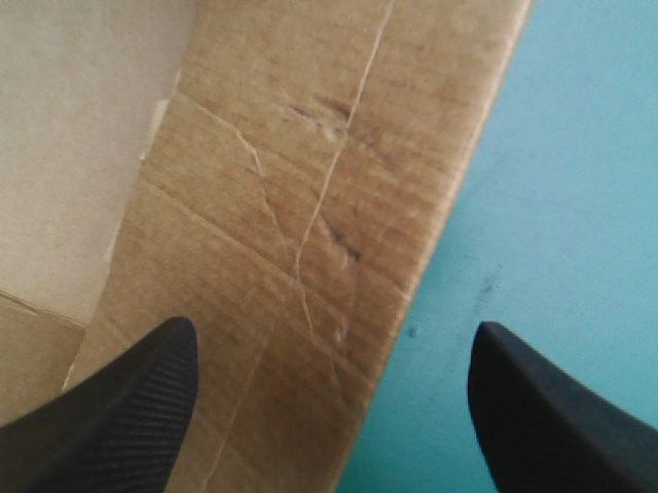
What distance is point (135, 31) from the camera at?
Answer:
21.3 centimeters
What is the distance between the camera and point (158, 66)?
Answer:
21.4 centimeters
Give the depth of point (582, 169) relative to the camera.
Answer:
20.8 centimeters
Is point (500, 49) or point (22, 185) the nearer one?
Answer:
point (500, 49)
